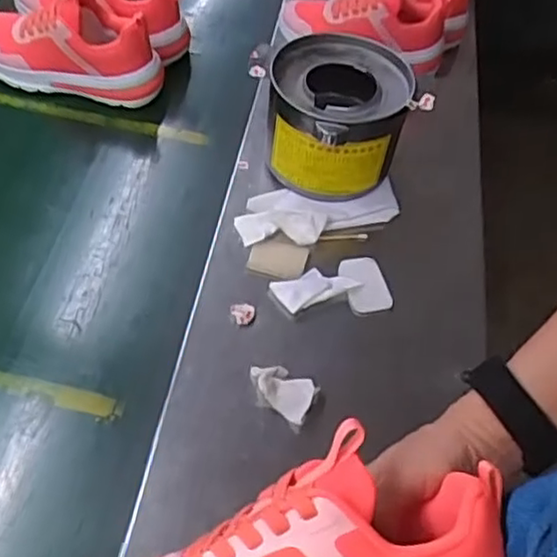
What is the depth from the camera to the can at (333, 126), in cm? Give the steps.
Edges: (337, 34), (337, 200)
Real size across the view ≈ 17.4 cm
Size in the image = 200 − 34 = 166 px
Focal length ≈ 670 px
Distance = focal length × real size ÷ size in the image = 670 × 17.4 ÷ 166 = 70.2 cm
